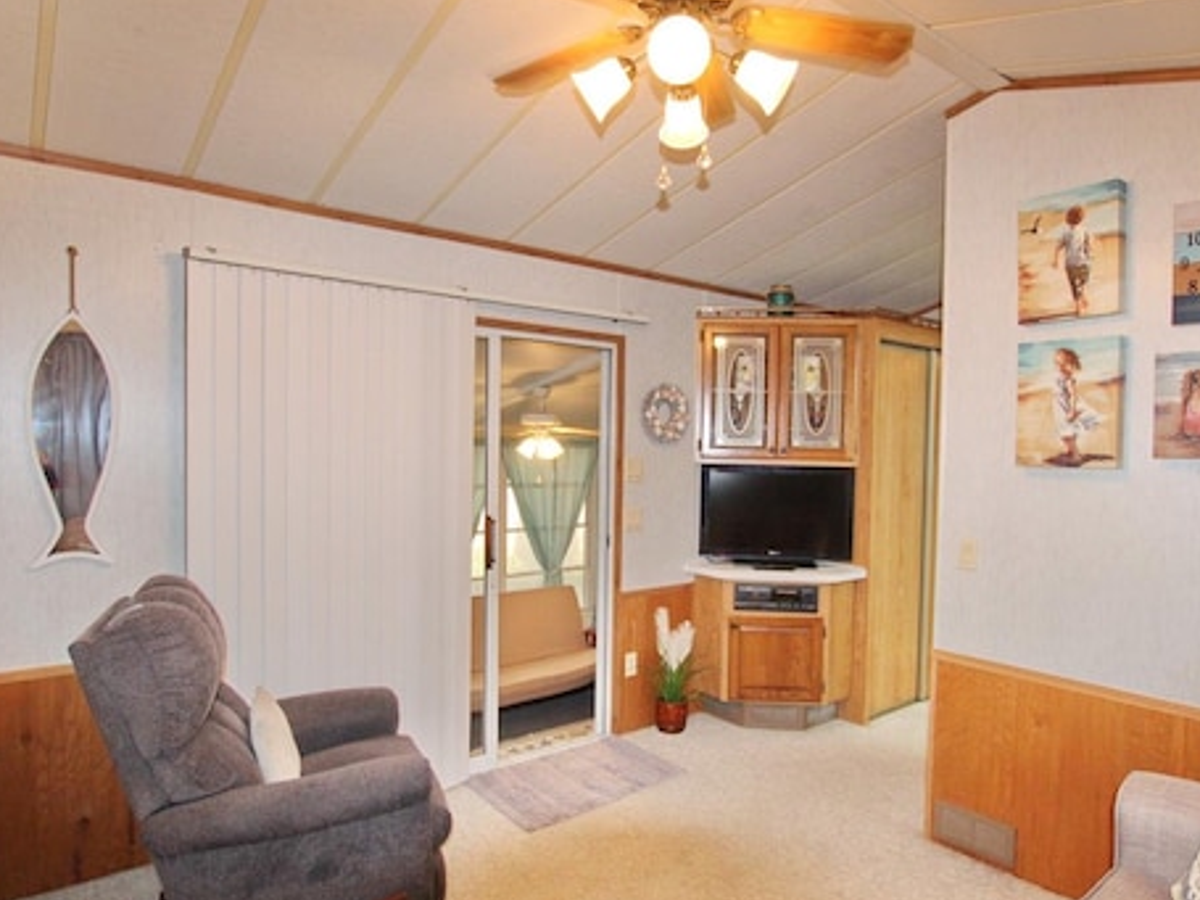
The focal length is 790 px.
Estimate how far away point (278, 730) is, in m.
2.312
